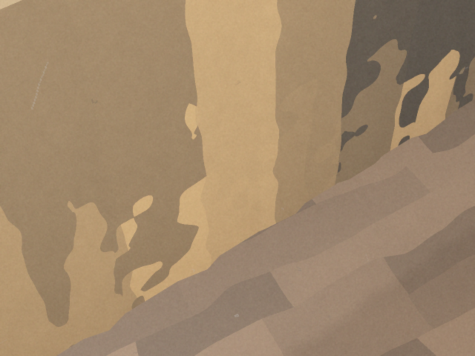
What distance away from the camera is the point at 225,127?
31.8 centimetres

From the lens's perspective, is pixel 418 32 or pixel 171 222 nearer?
pixel 171 222

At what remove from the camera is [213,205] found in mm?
346

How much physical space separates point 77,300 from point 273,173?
0.102 meters

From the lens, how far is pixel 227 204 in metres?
0.355

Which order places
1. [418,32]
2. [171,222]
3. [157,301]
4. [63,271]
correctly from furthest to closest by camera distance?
[157,301], [418,32], [171,222], [63,271]

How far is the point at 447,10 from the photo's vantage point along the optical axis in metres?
0.362

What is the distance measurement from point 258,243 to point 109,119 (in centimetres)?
20.0

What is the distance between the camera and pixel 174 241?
0.348 meters

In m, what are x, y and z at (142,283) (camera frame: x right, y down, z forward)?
(-0.042, 0.047, 0.355)

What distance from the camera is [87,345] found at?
419 mm

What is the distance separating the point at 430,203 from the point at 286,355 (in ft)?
0.430

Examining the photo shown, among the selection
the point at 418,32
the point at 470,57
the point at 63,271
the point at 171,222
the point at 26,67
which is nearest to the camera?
the point at 26,67

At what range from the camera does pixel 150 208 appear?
322mm

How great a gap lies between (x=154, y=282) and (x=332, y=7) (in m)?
0.144

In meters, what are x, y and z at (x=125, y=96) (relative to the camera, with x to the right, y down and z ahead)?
(-0.038, -0.028, 0.272)

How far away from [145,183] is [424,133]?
7.07 inches

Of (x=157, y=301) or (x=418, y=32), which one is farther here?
(x=157, y=301)

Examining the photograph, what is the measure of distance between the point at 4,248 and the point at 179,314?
162 millimetres

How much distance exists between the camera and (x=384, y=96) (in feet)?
1.234

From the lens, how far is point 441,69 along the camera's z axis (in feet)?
1.285

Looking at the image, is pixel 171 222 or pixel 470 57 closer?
pixel 171 222

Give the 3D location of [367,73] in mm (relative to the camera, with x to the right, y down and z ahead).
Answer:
(58, -46, 355)
